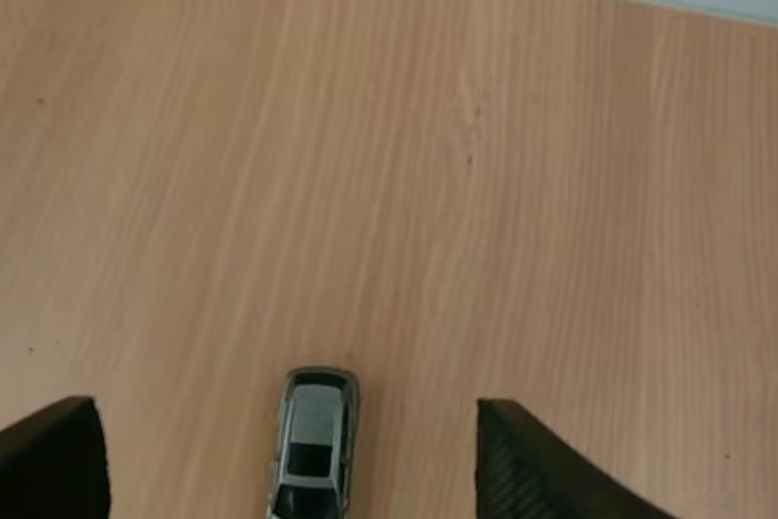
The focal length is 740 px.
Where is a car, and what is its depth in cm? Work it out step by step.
Pixel: (318, 409)
Opposite edges: (273, 470), (351, 477)
Size in the image = √((351 - 273)² + (477 - 470)²) = 78 px
Actual size ≈ 2.5 cm
Depth = focal length · actual size / size in the image = 740 · 2.5 / 78 = 23.7 cm
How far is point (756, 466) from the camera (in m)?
0.260
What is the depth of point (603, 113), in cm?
30.9
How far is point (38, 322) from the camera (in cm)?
26.6
